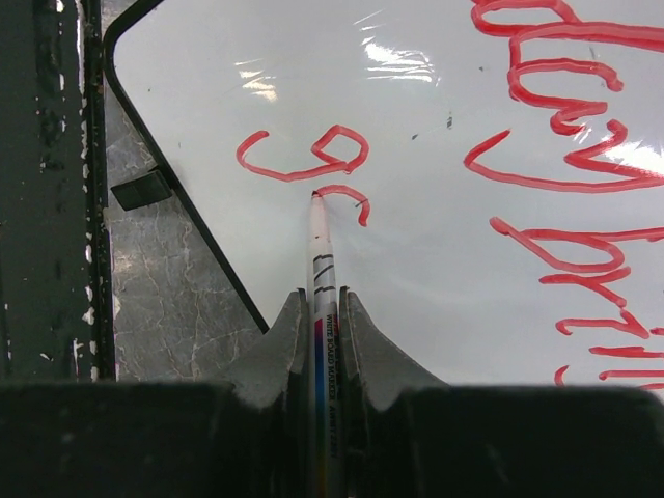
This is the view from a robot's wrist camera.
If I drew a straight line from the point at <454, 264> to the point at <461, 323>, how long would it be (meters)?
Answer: I get 0.03 m.
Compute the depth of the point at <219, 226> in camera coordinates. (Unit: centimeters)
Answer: Approximately 22 cm.
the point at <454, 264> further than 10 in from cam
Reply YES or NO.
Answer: NO
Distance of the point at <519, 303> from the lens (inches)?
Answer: Depth: 7 in.
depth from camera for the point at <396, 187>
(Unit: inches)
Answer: The camera is 7 in from the point at <396, 187>.
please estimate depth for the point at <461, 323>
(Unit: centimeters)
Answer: Somewhere near 20 cm.
